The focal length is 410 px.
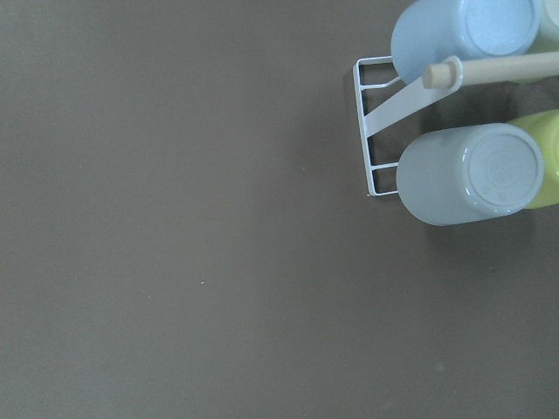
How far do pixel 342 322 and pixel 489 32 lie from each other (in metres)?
0.274

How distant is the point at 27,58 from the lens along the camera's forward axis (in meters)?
0.370

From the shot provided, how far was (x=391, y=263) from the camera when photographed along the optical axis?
403 mm

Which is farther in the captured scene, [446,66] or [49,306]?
[49,306]

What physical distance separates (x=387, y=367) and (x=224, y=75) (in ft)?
1.070

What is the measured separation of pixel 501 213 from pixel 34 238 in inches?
15.06

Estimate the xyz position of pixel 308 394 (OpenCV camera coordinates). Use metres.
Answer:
(0.028, 0.178, 0.396)

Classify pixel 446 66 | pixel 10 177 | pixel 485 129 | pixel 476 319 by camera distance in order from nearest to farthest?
pixel 446 66
pixel 485 129
pixel 10 177
pixel 476 319

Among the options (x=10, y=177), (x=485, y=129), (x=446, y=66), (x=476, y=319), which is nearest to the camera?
(x=446, y=66)

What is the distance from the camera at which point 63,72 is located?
14.70 inches

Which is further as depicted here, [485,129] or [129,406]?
[129,406]

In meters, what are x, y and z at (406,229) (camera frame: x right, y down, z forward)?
(0.126, 0.017, 0.404)

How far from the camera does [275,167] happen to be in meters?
0.392

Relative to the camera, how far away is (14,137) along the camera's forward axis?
0.370 m

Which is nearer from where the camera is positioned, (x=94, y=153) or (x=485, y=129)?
(x=485, y=129)

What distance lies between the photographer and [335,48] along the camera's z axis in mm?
396

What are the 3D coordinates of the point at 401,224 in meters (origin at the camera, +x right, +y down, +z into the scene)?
(0.120, 0.013, 0.403)

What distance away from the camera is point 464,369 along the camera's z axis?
410 millimetres

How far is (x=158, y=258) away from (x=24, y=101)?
0.188 m

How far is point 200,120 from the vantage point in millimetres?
385

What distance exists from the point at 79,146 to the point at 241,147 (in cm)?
14.9

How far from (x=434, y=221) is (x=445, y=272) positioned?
129 mm

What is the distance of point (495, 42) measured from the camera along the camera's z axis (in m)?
0.246
